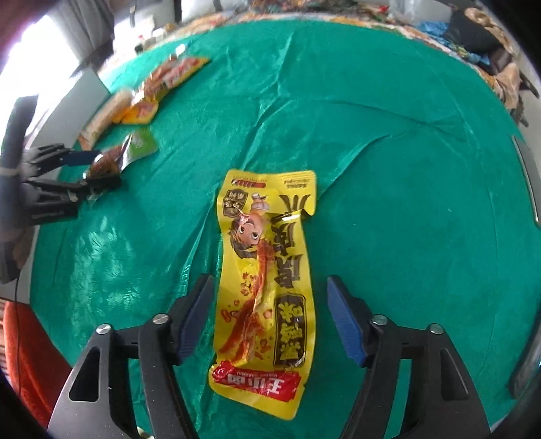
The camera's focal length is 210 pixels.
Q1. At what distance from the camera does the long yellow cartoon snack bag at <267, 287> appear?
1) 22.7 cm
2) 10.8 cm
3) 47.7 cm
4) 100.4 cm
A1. 2

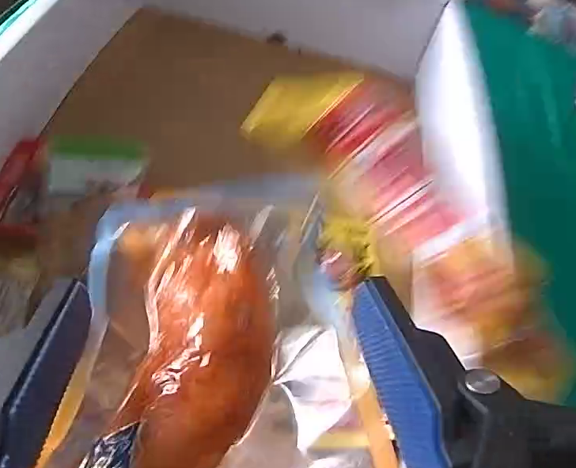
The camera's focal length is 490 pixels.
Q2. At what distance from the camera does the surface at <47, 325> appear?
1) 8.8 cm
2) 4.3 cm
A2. 1

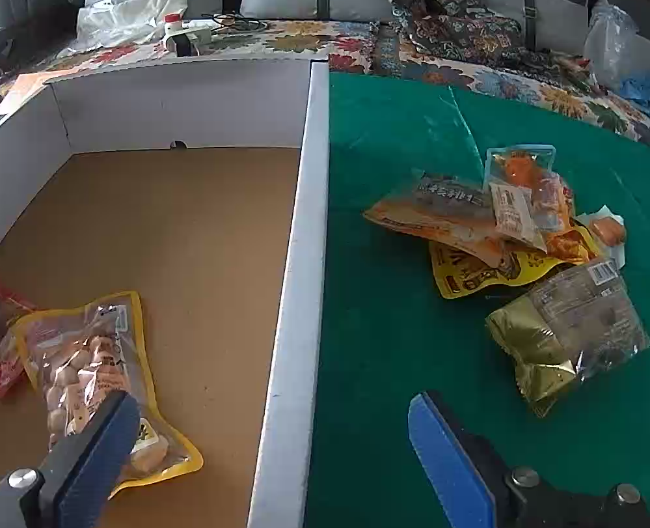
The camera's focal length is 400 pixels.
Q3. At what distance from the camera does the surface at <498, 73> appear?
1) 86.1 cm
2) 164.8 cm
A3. 1

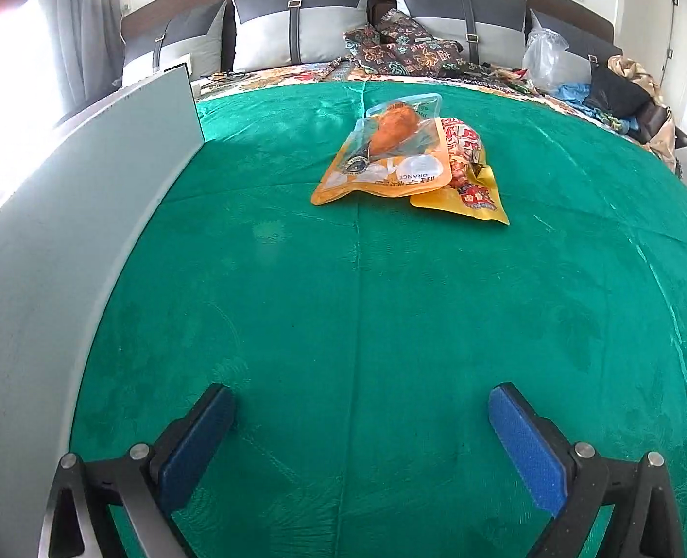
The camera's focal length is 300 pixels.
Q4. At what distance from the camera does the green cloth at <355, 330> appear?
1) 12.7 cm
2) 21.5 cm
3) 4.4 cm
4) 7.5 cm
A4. 1

